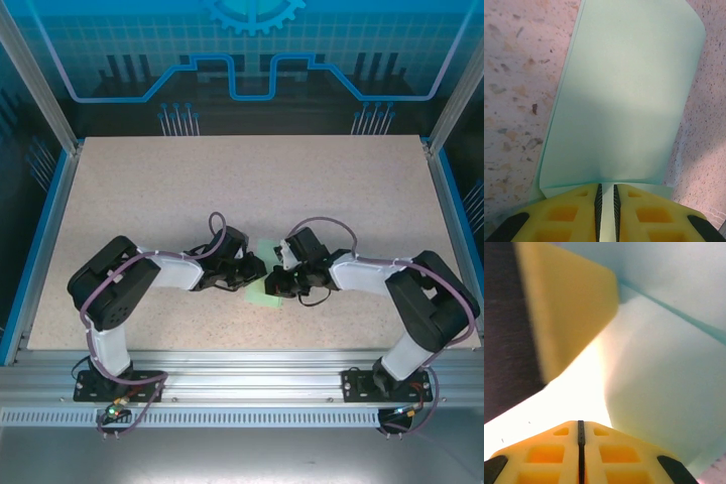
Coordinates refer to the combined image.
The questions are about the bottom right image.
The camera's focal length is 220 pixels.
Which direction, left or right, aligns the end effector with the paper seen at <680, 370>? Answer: Right for the paper seen at <680, 370>.
